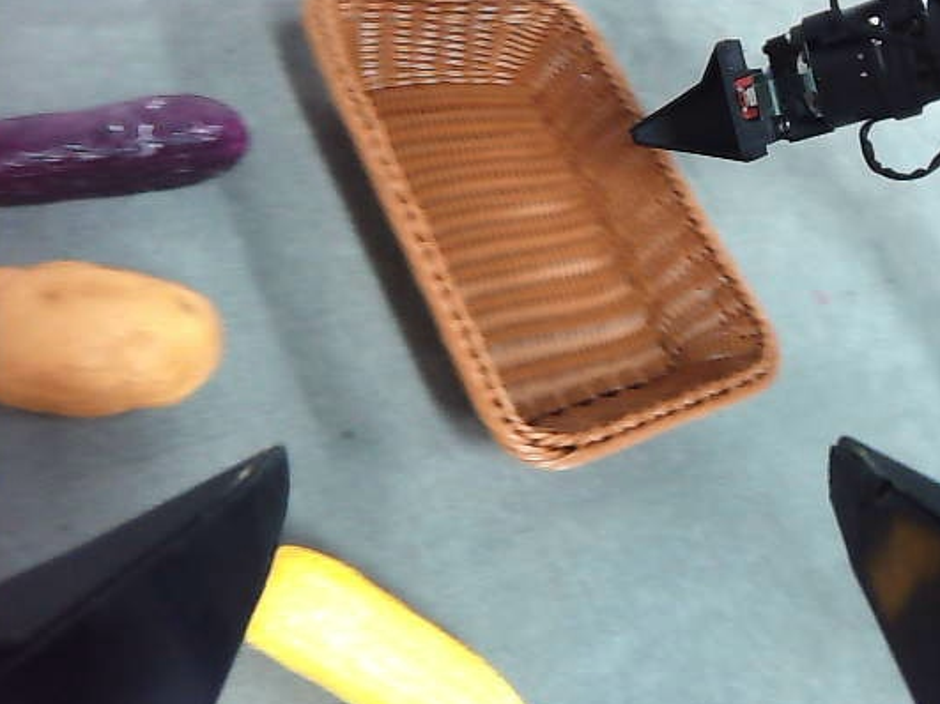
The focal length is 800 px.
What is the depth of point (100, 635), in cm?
8.5
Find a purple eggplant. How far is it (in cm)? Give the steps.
Pixel: (149, 144)
Endpoints: (107, 105), (119, 193)
Apparent size = sqrt((119 - 107)^2 + (193 - 105)^2) = 89 px
Real size: about 4.1 cm
Depth = focal length * real size / apparent size = 800 * 4.1 / 89 = 36.9 cm
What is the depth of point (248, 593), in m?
0.115
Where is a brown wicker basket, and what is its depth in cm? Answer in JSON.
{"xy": [597, 317], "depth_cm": 49.0}
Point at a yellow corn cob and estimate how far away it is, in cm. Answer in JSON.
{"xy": [326, 623], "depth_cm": 30.3}
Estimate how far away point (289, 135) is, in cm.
46.2
